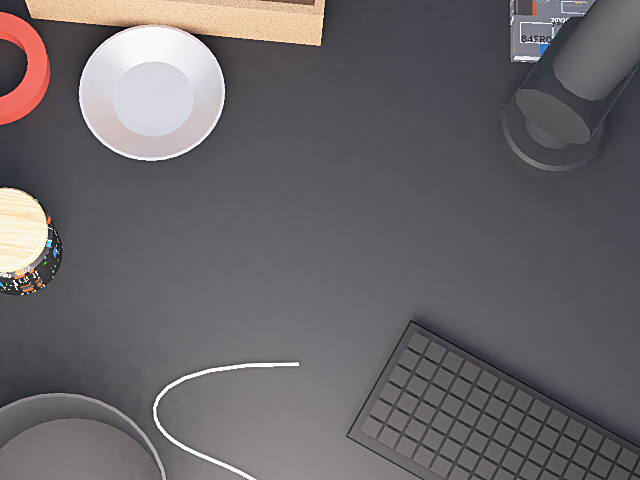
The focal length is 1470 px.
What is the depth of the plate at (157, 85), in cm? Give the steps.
Actual size ≈ 14.5 cm
Edges: (102, 142), (201, 42)
Apparent size = √((201 − 102)² + (142 − 42)²) = 141 px
Depth = focal length × actual size / apparent size = 1470 × 14.5 / 141 = 151.2 cm
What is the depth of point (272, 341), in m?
1.441
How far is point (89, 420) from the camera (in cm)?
141.0
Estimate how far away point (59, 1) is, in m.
1.476
